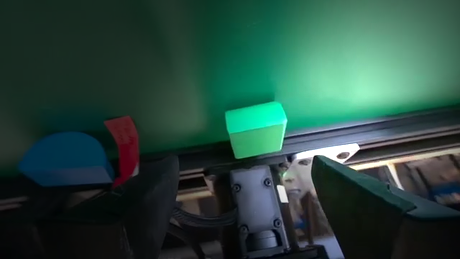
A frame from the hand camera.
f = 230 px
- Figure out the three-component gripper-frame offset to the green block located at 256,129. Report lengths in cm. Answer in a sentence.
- Expressed in the hand's own frame, the displacement to the green block located at 256,129 is 0.5 centimeters right, 0.7 centimeters up and 3.4 centimeters forward.
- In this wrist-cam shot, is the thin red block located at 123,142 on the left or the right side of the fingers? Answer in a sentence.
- To line up with the thin red block located at 123,142, the gripper must shift left.
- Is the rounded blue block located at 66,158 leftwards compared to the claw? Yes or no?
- yes
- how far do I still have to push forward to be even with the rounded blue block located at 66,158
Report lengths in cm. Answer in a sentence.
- The forward offset of the rounded blue block located at 66,158 from the gripper's fingertips along the approach axis is 2.0 centimeters.
